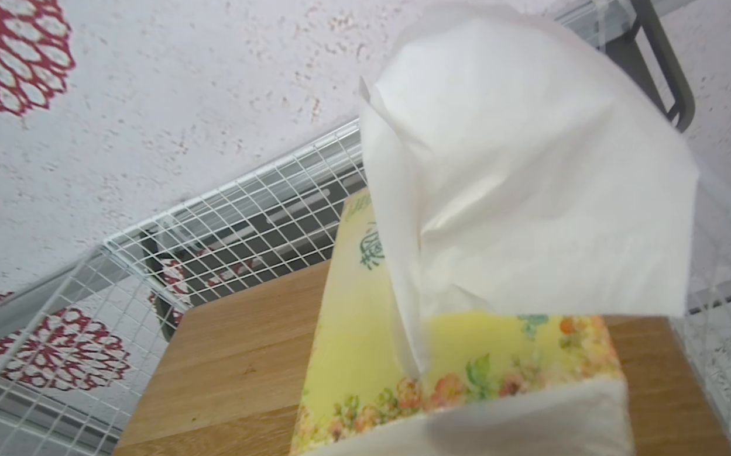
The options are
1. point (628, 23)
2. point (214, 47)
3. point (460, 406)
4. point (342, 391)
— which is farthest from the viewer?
point (214, 47)

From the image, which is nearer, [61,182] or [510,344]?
[510,344]

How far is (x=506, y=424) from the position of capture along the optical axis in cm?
9.3

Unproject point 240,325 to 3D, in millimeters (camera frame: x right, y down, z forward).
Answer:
(-79, 60, 266)

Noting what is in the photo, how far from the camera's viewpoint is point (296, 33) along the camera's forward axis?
357 millimetres

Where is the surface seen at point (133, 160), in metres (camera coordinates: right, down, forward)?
(-0.224, -0.059, 0.433)

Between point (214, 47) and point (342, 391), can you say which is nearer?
point (342, 391)

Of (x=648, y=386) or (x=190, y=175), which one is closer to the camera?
(x=648, y=386)

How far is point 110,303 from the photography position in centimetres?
55.9

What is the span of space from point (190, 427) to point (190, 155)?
0.904ft

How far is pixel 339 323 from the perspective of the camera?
13.4 centimetres

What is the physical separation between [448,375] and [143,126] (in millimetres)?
404

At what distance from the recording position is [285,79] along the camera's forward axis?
37.9cm

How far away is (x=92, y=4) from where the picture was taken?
0.353 metres

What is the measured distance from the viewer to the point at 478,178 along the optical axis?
0.337 ft

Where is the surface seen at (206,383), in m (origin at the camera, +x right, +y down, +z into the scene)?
(-0.092, 0.087, 0.240)

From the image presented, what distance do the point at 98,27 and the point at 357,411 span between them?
1.250 ft

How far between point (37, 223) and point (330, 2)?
1.282 feet

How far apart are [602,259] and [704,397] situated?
0.229 ft

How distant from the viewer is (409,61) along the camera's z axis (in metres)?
0.118

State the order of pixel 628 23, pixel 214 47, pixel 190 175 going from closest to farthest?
1. pixel 628 23
2. pixel 214 47
3. pixel 190 175

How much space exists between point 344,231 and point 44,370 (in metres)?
0.685

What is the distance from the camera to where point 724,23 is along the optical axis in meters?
0.334
